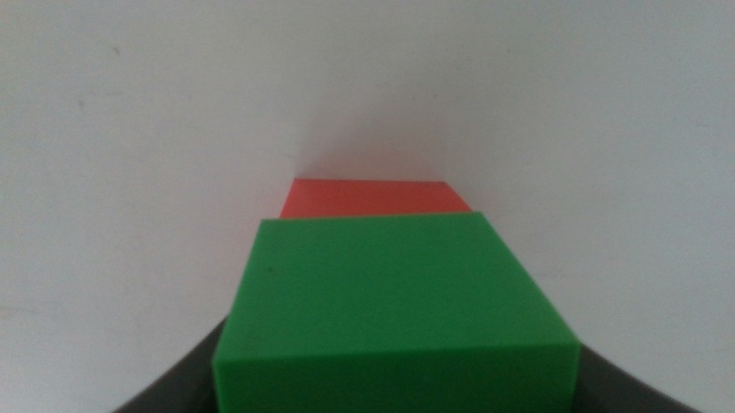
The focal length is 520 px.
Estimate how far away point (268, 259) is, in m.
0.099
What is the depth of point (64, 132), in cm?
16.2
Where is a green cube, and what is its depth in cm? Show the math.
Location: (394, 319)
Edges: (231, 314), (554, 311)
Size in pixels = √((554 − 231)² + (314 − 311)²) = 323 px
Actual size ≈ 5.5 cm
Distance = focal length × actual size ÷ size in pixels = 520 × 5.5 ÷ 323 = 8.9 cm
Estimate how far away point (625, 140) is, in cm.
17.2
